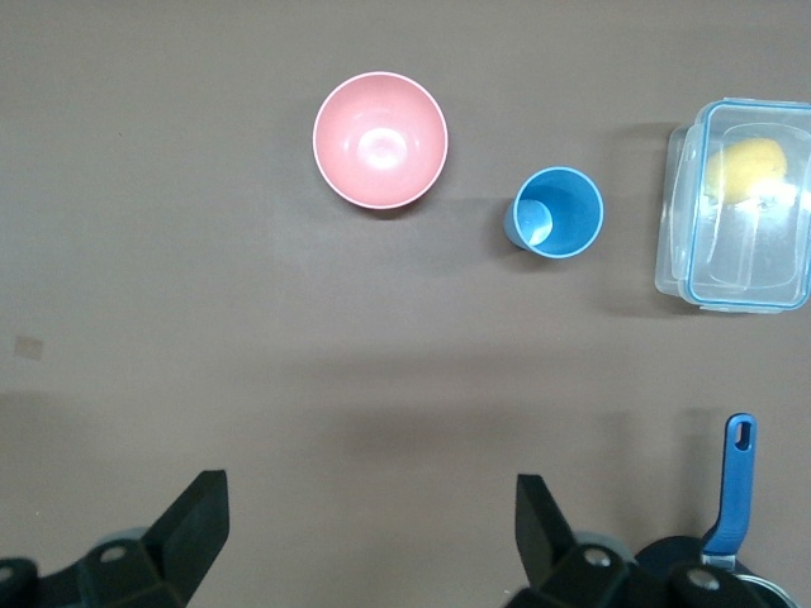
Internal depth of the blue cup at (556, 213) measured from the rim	101 millimeters
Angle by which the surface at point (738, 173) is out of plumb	80°
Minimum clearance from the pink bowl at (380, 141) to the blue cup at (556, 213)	77 millimeters
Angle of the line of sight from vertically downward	4°
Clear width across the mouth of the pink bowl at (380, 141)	125 millimeters
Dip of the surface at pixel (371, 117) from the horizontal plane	28°
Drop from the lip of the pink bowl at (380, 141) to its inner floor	38 millimeters
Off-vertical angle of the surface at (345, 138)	55°
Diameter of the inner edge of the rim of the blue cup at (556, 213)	76 millimeters
